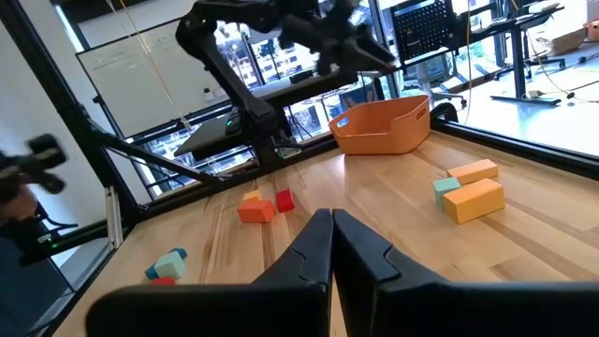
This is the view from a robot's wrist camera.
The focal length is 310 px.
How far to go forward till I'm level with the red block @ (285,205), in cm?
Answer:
38.8
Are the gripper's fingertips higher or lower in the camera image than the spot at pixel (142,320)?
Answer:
higher
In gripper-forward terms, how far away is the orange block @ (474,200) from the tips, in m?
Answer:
0.222
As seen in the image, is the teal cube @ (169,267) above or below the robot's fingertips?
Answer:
below
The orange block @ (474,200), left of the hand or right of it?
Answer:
right
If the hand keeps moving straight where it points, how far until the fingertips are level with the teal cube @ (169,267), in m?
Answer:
0.269
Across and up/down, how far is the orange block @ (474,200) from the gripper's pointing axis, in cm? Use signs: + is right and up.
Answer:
(18.5, -10.2)
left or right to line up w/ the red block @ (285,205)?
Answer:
left
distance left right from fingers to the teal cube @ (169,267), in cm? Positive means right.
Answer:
-21.0
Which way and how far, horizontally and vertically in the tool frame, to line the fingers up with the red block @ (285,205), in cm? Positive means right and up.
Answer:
(-4.6, -19.3)
